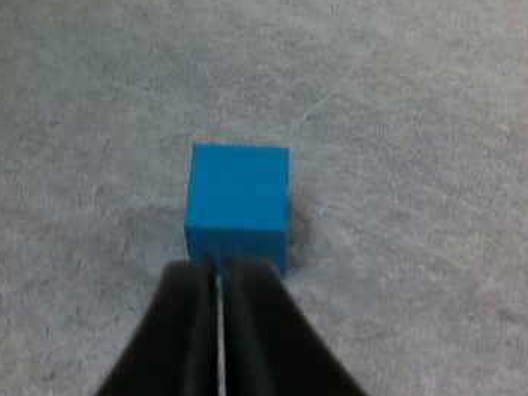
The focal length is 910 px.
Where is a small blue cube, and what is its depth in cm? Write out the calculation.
Position in the image: (238, 200)
Edges: (187, 204), (289, 211)
Apparent size = √((289 - 187)² + (211 - 204)²) = 102 px
True size ≈ 4.0 cm
Depth = focal length × true size / apparent size = 910 × 4.0 / 102 = 35.7 cm
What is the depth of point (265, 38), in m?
0.456
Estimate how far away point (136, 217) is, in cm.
39.3
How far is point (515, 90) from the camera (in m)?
0.421
